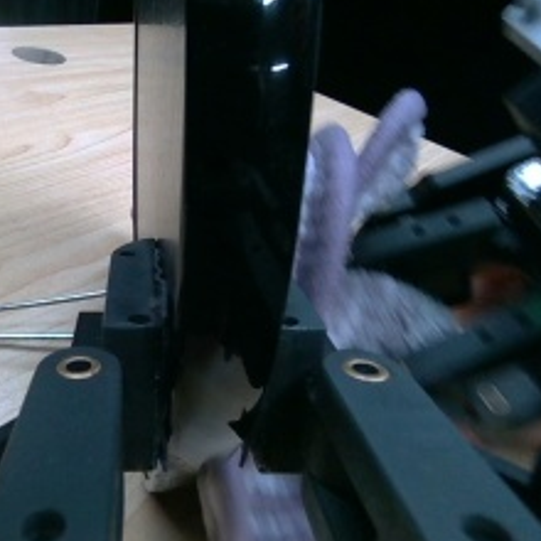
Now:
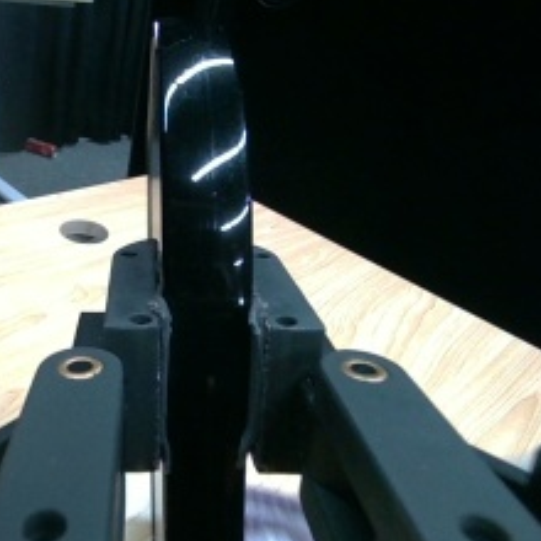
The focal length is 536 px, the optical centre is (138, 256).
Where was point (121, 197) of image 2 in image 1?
[81, 36]
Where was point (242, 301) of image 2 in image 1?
on the gripper
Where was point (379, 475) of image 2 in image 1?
on the gripper
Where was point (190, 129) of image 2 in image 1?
moved
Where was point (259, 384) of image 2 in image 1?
on the gripper
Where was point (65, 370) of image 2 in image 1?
on the gripper
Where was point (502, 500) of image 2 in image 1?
on the gripper
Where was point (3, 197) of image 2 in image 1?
out of view
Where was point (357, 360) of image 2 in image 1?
on the gripper
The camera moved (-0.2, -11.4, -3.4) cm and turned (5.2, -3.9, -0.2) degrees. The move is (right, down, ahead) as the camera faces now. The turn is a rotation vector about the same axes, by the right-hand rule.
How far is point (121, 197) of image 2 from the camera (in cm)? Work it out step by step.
Match in image 1: (81, 36)
Lens distortion: small
With the camera's turn undone = (81, 36) rotated by (-5.2, 3.9, 0.2) degrees = (120, 92)
Disparity in y = 92 - 197 = -105 px
Pixels from centre = 92 - 256 = -164 px
Depth = (focal length * move down - pixels from centre * move ahead) / disparity = (536 * (-11.4) - (-164) * (-3.4)) / (-105) = (-6110.4 - 557.6) / (-105) = -6668 / (-105) = 63.5 cm
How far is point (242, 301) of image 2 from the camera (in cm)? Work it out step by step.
Match in image 1: it moves with the camera, so can't triangulate
Depth by eye ~ 8.3 cm
